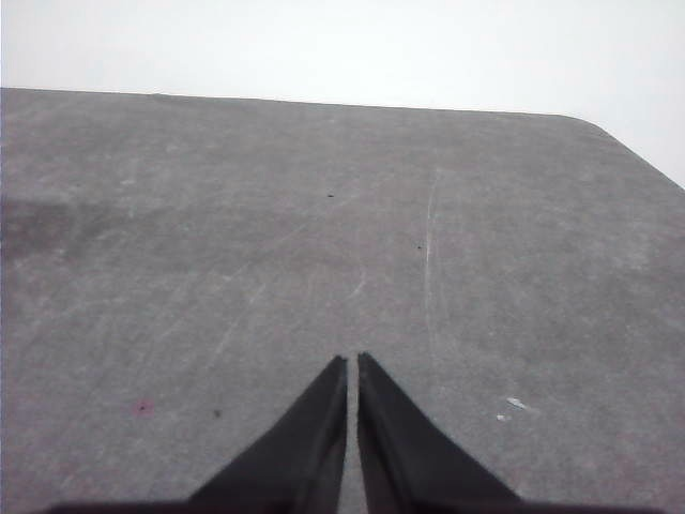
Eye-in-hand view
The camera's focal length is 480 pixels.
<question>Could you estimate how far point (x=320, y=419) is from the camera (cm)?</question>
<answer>9.1 cm</answer>
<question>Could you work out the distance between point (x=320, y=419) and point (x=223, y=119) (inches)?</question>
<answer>22.8 in</answer>
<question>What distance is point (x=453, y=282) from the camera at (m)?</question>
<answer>0.351 m</answer>
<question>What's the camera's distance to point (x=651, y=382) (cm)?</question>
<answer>28.0 cm</answer>
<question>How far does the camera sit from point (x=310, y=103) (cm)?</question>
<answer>69.2 cm</answer>
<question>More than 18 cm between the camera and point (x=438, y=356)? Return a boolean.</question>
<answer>True</answer>
